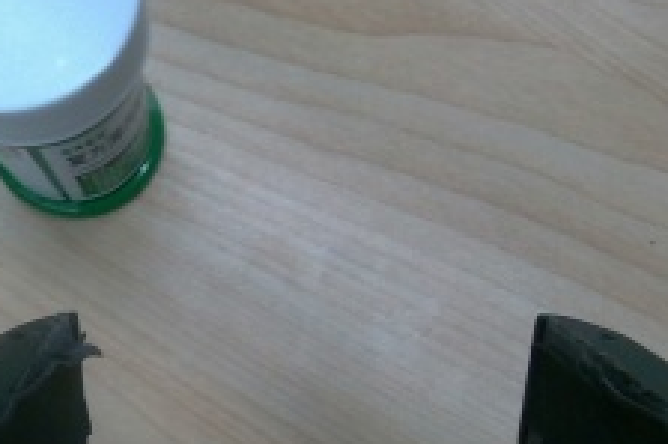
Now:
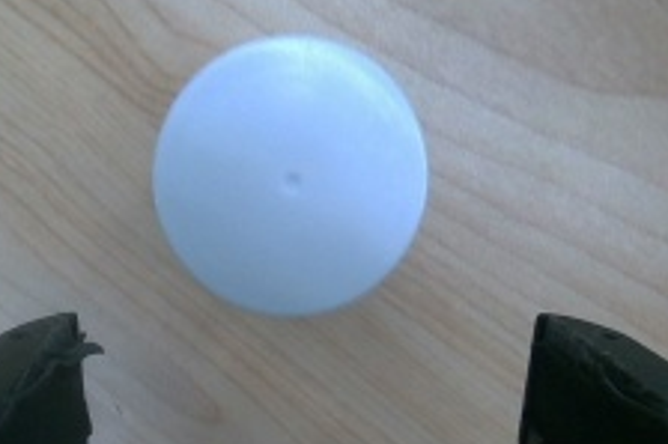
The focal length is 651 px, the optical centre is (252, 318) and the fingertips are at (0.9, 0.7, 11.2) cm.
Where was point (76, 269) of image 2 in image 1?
out of view
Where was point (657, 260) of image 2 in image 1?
[479, 173]
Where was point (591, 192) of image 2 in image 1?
[394, 117]
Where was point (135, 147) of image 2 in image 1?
out of view
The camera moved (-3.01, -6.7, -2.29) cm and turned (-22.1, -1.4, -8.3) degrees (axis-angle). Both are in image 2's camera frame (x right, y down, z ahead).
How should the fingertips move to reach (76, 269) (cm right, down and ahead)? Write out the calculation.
Match in image 1: out of view, so can't triangulate
Depth by eye ≈ 15.0 cm
Right of the camera = (x − centre x) × depth ÷ focal length = (76 − 252) × 15.0 ÷ 651 = -4.1 cm
Down from the camera = (y − centre y) × depth ÷ focal length = (269 − 318) × 15.0 ÷ 651 = -1.1 cm
Offset = (right, down, depth) − fingertips = (-4.1, -1.1, 15.0) − (0.9, 0.7, 11.2) = (-5.0, -1.8, 3.8) cm
Would closing now pinch that exact spot? no
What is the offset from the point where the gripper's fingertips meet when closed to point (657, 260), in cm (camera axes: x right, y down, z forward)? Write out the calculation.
Match in image 1: (479, 173)
Lens distortion: small
With the camera's turn undone = (479, 173) rotated by (22.1, 1.4, 8.3) degrees = (581, -88)
Parallax in y = -88 − 260 = -348 px
Pixels from centre = -88 − 318 = -406 px
Depth = (focal length × move down − pixels from centre × move ahead) ÷ parallax = (651 × (-6.7) − (-406) × (-2.29)) ÷ (-348) = (-4361.7 − 929.74) ÷ (-348) = -5291.44 ÷ (-348) = 15.2 cm
Right of the camera ≈ 9.6 cm
Down from the camera ≈ -1.4 cm
Offset = (right, down, depth) − fingertips = (9.6, -1.4, 15.2) − (0.9, 0.7, 11.2) = (8.7, -2.1, 4.0) cm
Would closing now pinch that exact spot? no
